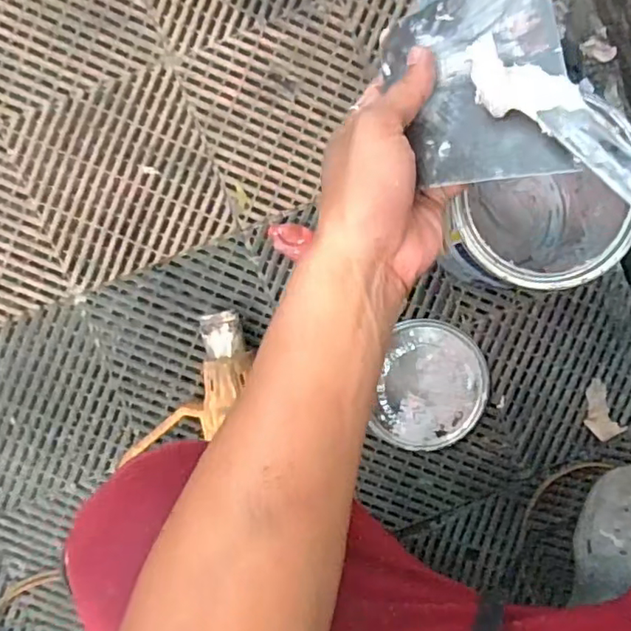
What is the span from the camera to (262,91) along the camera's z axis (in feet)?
2.232

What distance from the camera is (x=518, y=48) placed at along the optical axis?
1.029ft

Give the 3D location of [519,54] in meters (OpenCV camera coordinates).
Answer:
(0.112, -0.141, 0.312)

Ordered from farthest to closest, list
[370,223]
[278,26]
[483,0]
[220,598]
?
[278,26] → [483,0] → [370,223] → [220,598]

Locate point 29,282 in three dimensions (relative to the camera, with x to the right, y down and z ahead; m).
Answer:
(-0.319, -0.037, 0.709)

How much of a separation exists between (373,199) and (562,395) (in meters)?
0.505

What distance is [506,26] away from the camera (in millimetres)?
321

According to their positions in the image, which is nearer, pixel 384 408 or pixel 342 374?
pixel 342 374

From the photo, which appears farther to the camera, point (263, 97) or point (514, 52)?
point (263, 97)

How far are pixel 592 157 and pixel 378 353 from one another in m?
0.143

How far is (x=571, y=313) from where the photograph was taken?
26.80 inches

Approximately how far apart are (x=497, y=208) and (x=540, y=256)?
3.00 inches

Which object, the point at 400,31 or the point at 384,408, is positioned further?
the point at 384,408

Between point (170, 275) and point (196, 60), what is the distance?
243mm

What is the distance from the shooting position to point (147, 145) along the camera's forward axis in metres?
0.693

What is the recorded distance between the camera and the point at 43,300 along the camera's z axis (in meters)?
0.710

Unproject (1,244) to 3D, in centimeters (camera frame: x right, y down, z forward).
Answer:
(-34.8, -7.9, 70.5)

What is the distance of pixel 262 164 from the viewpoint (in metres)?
0.686

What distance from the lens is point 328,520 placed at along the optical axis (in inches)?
11.26

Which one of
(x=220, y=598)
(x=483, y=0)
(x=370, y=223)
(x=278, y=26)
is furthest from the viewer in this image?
(x=278, y=26)

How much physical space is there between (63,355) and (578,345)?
1.987ft

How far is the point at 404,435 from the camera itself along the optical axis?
69.6 cm

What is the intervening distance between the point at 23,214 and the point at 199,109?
228 mm
